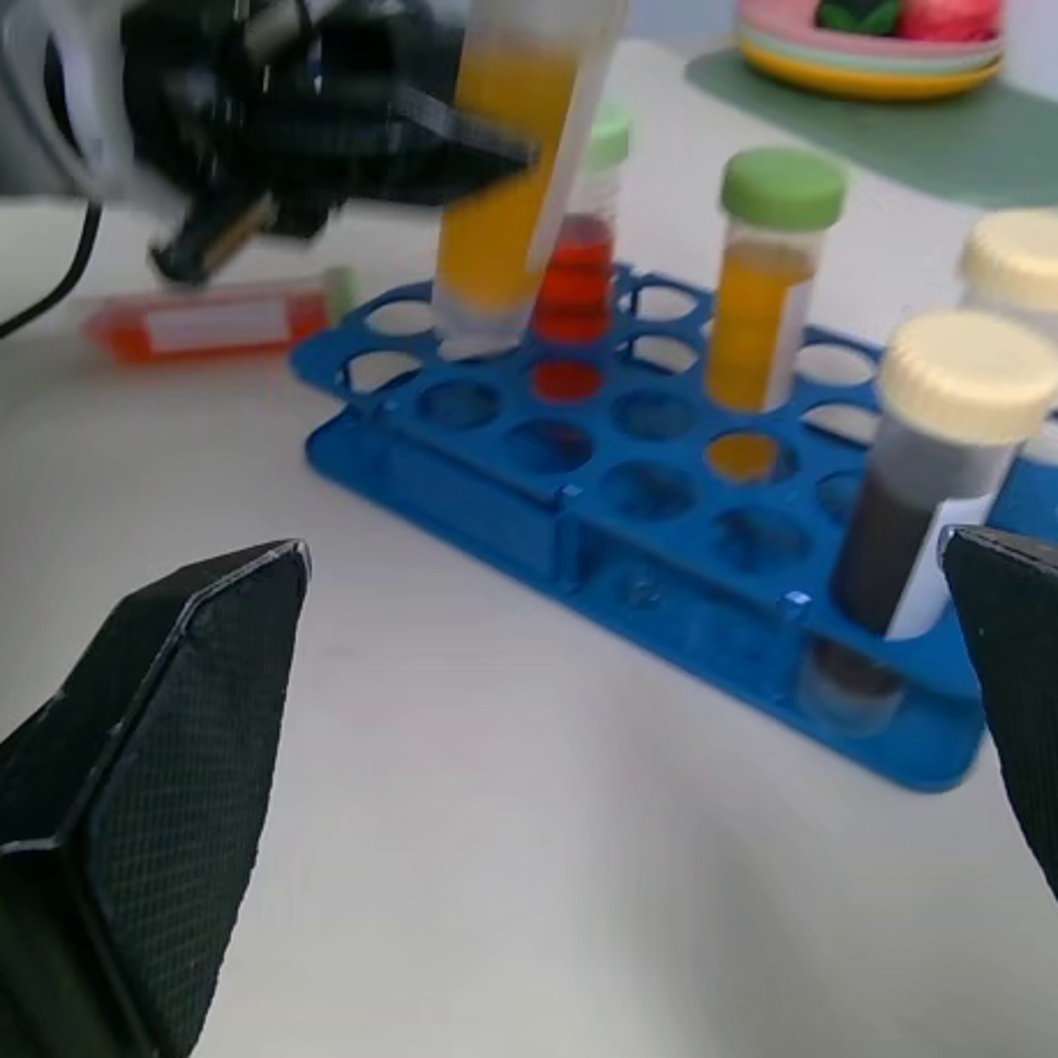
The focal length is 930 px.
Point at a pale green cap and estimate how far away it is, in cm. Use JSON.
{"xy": [777, 185], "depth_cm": 25.6}
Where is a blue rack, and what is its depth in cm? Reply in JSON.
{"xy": [592, 497], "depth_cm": 26.2}
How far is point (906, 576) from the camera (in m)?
0.209
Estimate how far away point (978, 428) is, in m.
0.178
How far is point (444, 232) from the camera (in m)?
0.226
